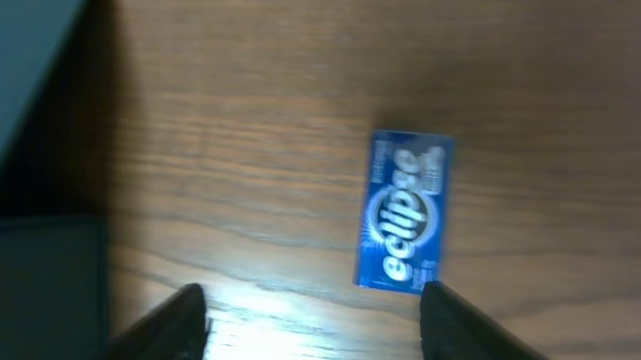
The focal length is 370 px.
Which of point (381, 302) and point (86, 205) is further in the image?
point (86, 205)

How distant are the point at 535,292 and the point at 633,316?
0.148 ft

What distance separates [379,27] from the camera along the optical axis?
205 mm

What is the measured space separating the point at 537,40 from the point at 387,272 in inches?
5.65

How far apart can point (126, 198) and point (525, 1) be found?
0.251 meters

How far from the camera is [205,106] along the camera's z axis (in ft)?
0.709

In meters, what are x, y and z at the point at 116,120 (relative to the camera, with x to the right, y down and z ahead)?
(-0.126, -0.037, 0.223)

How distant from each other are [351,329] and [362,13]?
0.574 ft

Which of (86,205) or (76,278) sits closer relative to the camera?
(76,278)

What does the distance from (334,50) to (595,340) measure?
0.200 m

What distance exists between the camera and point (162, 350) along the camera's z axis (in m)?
0.072

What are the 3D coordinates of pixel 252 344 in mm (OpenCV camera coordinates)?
(-39, 93, 209)

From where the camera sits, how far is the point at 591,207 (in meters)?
0.189

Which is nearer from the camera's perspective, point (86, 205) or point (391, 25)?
point (391, 25)

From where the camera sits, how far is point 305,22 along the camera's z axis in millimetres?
210

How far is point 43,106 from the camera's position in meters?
0.230

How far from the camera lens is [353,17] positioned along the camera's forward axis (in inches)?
8.14

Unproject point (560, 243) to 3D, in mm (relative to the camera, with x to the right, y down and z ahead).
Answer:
(121, 32, 190)

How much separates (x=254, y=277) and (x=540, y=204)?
0.513ft

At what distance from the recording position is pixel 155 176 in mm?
219

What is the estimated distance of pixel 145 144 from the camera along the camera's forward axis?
8.68 inches
